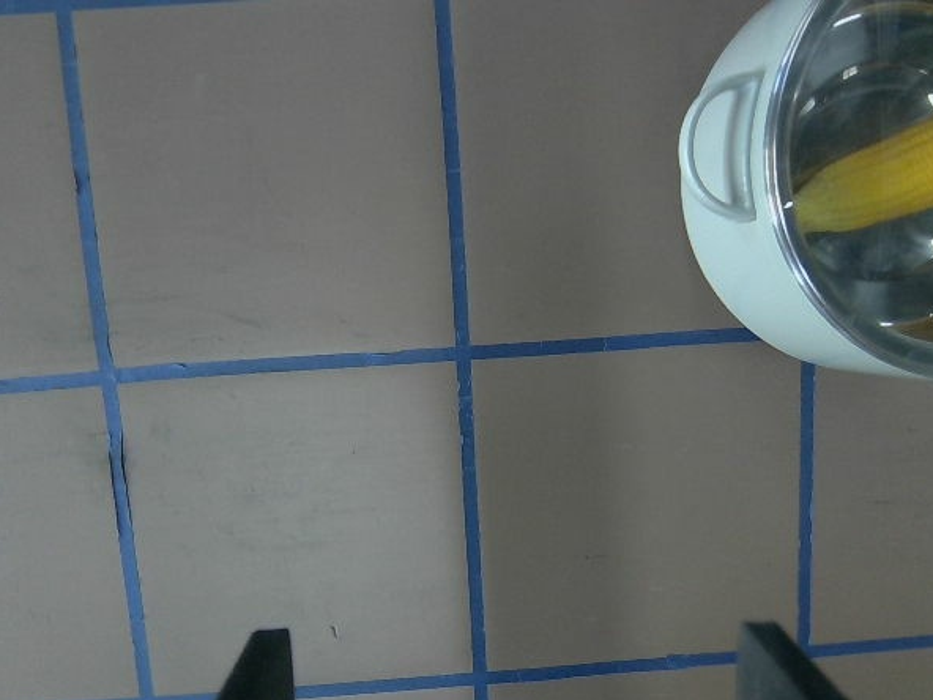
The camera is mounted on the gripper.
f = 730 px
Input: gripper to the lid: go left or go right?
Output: right
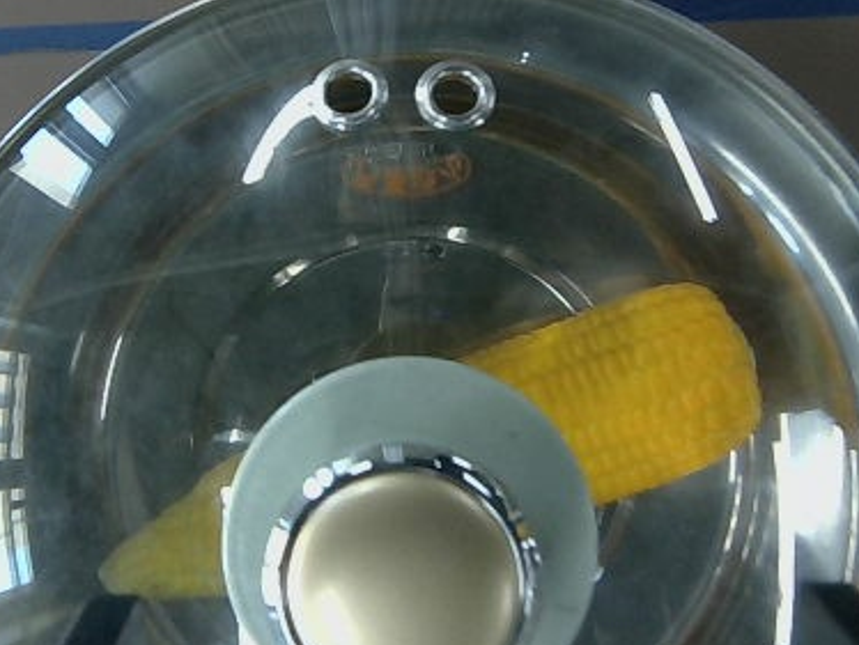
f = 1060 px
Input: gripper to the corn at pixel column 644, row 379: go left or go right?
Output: right
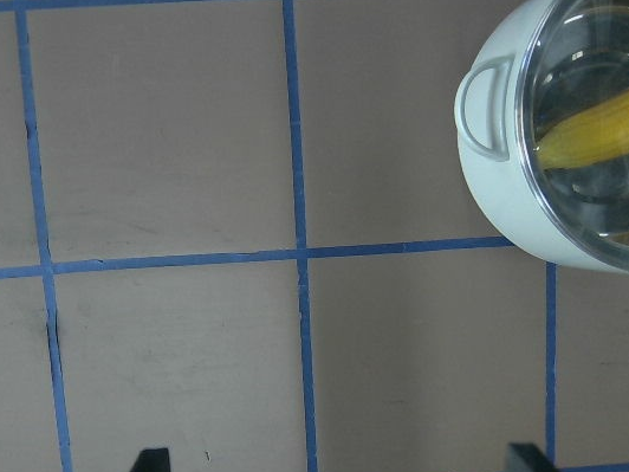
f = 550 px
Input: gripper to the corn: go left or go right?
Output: right
